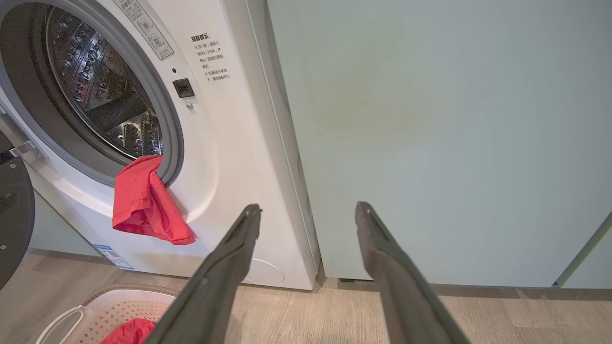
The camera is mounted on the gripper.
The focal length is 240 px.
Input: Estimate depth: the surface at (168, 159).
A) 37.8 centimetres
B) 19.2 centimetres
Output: A
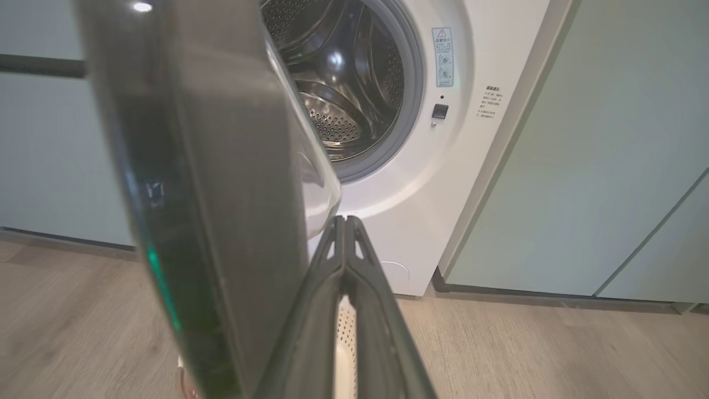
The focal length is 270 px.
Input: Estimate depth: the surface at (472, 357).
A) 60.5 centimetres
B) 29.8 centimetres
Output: A
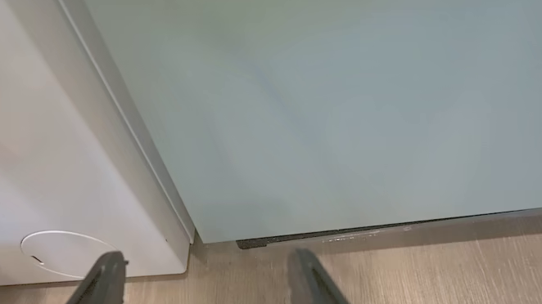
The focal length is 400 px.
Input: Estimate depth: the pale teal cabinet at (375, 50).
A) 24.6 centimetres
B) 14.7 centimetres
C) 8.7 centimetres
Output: A
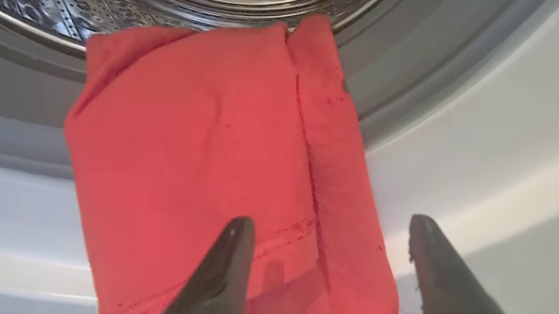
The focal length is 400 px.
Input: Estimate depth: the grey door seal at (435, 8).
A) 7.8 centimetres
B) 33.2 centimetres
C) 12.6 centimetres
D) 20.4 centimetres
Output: C
